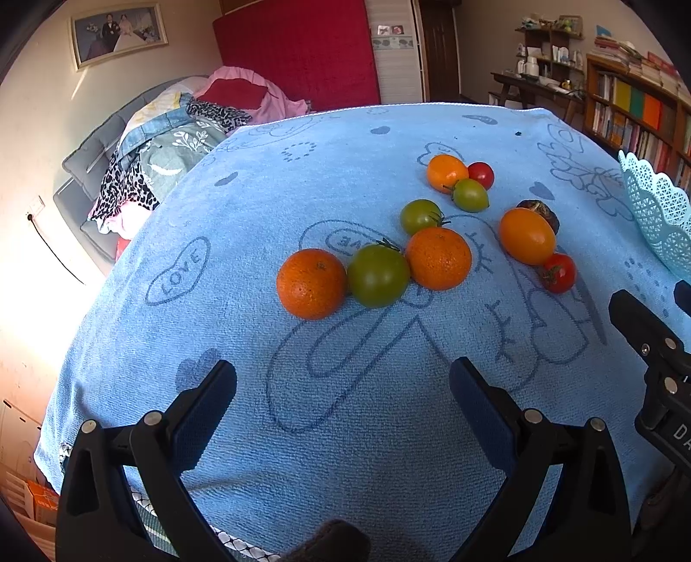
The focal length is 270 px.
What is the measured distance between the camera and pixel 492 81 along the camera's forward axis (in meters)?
2.47

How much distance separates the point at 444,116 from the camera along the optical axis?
394 millimetres

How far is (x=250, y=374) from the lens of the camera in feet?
0.43

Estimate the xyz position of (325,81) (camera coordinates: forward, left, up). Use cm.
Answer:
(231.3, 19.3, 225.9)

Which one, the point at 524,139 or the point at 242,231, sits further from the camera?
the point at 524,139

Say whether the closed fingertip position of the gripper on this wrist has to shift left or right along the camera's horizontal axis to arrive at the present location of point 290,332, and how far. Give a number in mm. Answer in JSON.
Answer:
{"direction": "left", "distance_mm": 29}

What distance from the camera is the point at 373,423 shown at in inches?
4.28

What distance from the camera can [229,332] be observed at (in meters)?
0.15

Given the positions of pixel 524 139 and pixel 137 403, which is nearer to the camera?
pixel 137 403

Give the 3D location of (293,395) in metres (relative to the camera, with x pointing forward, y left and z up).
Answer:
(0.121, 0.024, -0.054)

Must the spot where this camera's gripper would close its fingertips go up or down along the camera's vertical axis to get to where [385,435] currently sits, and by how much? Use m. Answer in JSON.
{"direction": "down", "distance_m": 0.032}

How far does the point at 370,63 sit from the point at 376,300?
10.330 feet

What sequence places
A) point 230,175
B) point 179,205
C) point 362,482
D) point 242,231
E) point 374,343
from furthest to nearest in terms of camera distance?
point 230,175
point 179,205
point 242,231
point 374,343
point 362,482

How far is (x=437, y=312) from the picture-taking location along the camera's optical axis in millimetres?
145

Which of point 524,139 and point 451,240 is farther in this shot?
point 524,139

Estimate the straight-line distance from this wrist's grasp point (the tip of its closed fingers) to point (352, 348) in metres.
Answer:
0.008

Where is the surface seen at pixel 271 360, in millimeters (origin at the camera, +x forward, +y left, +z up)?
(135, 38, -40)

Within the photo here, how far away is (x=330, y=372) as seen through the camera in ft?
0.42

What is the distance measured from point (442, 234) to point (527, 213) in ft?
0.23

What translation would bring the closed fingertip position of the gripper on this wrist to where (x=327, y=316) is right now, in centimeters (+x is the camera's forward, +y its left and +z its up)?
(1.1, 0.8, 1.8)

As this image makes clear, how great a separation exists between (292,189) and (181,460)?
0.25 m

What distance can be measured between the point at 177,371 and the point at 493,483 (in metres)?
0.18

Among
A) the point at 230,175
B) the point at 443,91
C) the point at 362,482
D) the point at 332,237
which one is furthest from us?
the point at 443,91

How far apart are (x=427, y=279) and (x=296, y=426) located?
0.336ft

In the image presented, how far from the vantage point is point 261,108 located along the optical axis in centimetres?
130.4

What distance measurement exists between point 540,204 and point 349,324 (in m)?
0.17

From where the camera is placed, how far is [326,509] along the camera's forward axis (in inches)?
3.26
